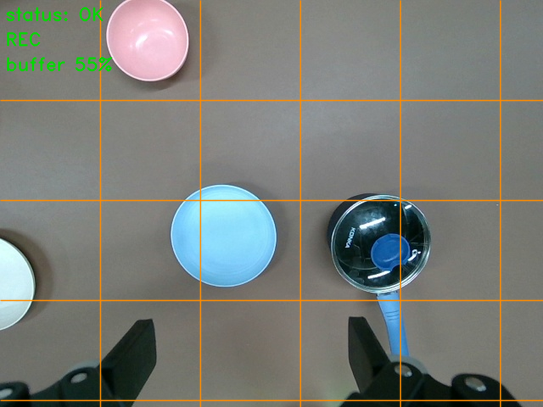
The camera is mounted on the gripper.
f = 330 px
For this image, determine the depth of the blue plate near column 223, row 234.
It's roughly 64.4 centimeters from the lens.

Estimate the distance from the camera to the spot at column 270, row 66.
59.7 centimeters or so.

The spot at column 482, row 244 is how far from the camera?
Close to 63.9 centimeters.

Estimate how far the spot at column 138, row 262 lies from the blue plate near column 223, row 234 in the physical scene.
Around 18.0 centimeters, point to point.

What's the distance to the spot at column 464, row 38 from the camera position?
I'd estimate 58.6 centimeters.

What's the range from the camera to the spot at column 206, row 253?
The depth is 64.7 centimeters.

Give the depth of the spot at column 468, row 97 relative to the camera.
Somewhere near 60.1 centimeters.

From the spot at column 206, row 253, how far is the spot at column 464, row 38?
Roughly 62.3 centimeters in a straight line.

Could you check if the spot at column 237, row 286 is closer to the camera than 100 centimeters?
yes

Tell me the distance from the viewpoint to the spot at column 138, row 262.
The spot at column 138, row 262 sits about 65.2 centimeters away.

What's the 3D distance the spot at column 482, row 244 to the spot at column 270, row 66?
Estimated: 53.3 centimeters.

